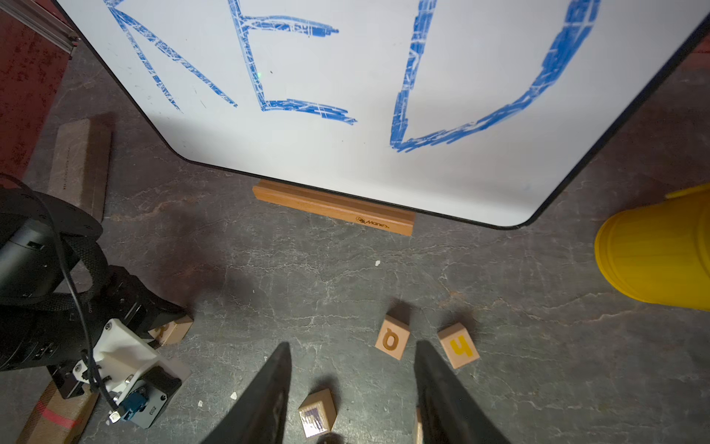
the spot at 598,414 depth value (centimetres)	25.0
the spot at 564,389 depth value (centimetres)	25.8
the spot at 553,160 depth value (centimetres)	17.8
